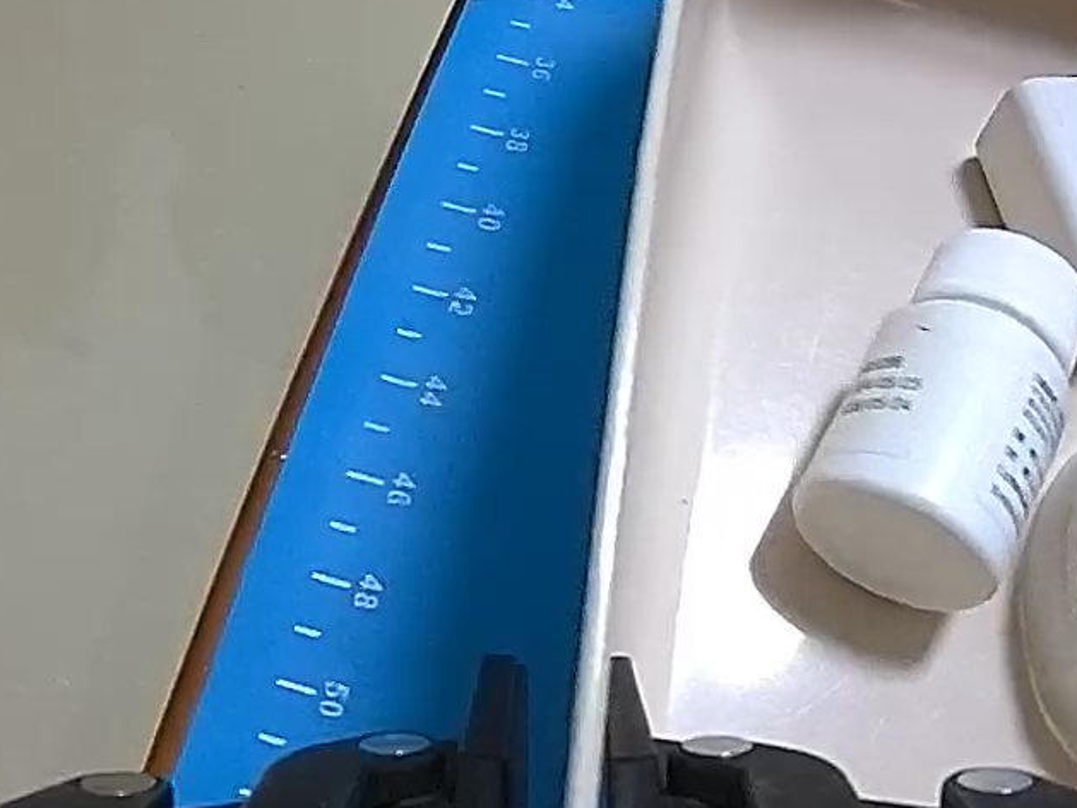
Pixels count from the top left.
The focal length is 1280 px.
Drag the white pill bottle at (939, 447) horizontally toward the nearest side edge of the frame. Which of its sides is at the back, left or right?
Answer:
left
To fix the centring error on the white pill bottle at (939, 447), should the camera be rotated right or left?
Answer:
right
